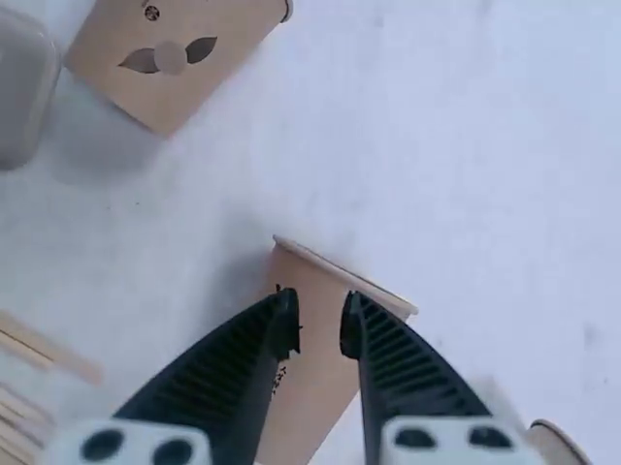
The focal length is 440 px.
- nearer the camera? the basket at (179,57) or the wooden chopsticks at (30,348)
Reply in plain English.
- That would be the basket.
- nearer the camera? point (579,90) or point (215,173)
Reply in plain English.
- That would be point (215,173).
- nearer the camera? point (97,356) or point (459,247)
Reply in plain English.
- That would be point (97,356).
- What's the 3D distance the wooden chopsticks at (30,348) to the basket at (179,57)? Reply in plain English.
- Just about 15.7 cm.
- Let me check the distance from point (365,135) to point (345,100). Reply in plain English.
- About 2.2 cm.
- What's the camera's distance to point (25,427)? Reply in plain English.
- Roughly 21.2 cm.
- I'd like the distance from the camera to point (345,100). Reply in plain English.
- Maybe 24.5 cm.
